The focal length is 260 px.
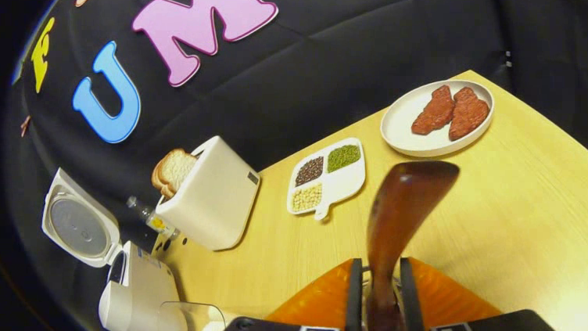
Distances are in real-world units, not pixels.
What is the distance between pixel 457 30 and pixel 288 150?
2.002 feet

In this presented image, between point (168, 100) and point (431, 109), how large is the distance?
685mm

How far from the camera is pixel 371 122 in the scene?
1.578 feet

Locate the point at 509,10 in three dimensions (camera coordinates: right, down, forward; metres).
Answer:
(0.546, -0.499, 0.364)

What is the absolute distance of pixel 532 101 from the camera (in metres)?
0.498

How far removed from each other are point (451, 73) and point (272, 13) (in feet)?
1.676

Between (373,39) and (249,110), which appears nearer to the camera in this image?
(373,39)

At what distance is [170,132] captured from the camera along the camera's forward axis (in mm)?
718

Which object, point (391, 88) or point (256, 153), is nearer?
point (391, 88)

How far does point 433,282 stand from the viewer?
3.75 inches

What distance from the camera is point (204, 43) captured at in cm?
54.8

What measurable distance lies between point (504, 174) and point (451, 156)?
0.086 metres

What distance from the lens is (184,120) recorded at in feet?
2.261

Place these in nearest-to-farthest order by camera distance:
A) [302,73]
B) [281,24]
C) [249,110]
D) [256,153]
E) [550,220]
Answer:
[550,220] < [281,24] < [302,73] < [249,110] < [256,153]

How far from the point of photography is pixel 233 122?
26.89 inches

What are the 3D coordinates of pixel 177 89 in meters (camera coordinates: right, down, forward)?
(-0.352, -0.226, 0.632)

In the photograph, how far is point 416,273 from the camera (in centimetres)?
10.7
